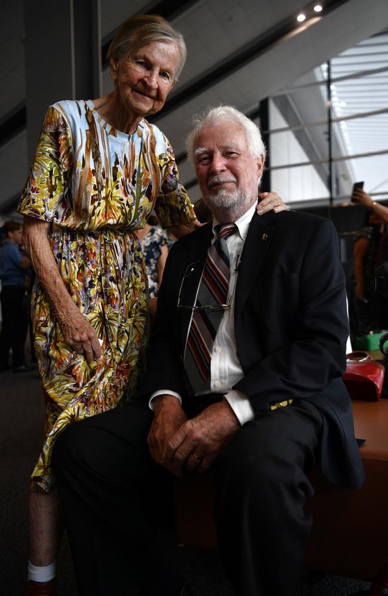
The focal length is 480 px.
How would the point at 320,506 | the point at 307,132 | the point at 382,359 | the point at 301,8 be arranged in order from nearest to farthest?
the point at 320,506
the point at 382,359
the point at 301,8
the point at 307,132

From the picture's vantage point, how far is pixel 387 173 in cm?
1017

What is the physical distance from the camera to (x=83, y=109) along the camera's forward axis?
1.53m

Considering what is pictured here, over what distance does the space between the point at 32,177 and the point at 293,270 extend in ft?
2.74

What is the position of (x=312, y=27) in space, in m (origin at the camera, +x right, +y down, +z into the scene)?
(2.36, -5.39, 9.49)

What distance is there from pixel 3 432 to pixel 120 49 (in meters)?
2.84

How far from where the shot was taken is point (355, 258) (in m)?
3.78

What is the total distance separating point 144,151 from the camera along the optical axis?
166 centimetres

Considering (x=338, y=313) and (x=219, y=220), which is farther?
(x=219, y=220)

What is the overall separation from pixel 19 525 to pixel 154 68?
187 cm

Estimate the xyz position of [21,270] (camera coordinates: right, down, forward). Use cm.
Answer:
(-211, -34, 585)

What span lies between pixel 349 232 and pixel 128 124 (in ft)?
29.9

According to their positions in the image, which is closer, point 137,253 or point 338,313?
point 338,313

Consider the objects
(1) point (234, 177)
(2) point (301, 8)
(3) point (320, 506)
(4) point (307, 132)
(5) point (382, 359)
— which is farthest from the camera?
(4) point (307, 132)

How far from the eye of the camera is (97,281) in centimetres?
155

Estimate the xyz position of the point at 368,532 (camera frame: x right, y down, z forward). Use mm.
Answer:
(471, 636, 1290)

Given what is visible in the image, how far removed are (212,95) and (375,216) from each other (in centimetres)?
764

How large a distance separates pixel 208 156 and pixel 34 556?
1.40m

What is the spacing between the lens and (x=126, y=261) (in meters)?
1.64

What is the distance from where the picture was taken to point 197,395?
151 centimetres

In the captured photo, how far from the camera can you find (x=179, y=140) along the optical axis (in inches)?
453

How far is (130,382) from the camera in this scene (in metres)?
1.64

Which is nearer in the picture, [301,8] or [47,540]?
[47,540]
